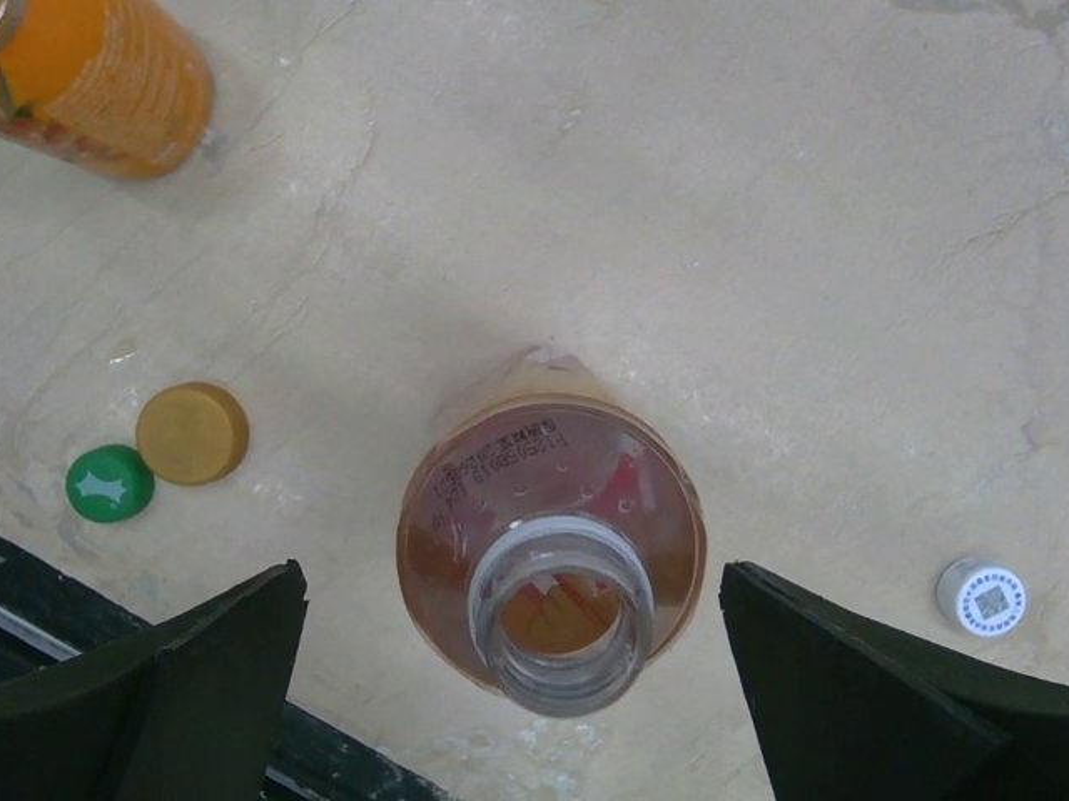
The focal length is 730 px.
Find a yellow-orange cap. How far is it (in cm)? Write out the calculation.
Location: (194, 429)
Endpoints: (137, 433), (248, 433)
Apparent span = 248 - 137 = 111 px
Physical span ≈ 4.1 cm
Distance from the camera = focal length × physical span / apparent span = 730 × 4.1 / 111 = 27.0 cm
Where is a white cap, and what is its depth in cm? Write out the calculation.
Location: (981, 593)
Endpoints: (964, 630), (997, 565)
Apparent span = √((997 - 964)² + (630 - 565)²) = 73 px
Physical span ≈ 2.9 cm
Distance from the camera = focal length × physical span / apparent span = 730 × 2.9 / 73 = 29.0 cm
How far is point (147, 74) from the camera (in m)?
0.22
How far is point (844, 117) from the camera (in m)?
0.28
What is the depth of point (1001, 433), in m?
0.29
